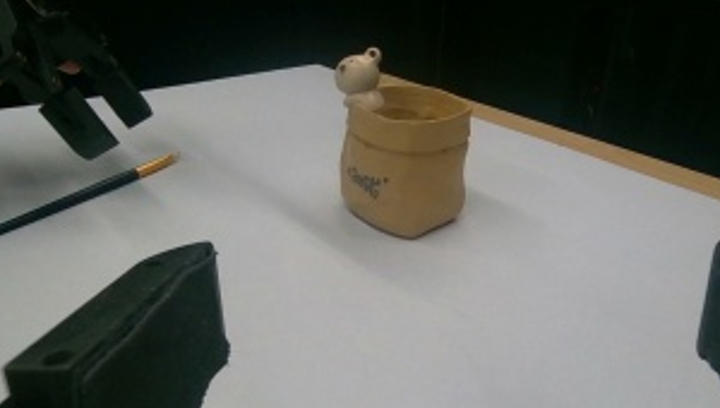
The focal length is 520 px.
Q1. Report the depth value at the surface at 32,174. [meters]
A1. 0.410 m

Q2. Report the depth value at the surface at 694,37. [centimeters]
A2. 158.6 cm

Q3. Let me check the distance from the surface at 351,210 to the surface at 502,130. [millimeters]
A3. 221 mm

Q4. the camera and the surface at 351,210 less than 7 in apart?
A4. no

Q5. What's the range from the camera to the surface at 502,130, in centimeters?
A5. 50.7 cm

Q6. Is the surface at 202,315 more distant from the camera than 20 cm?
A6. no

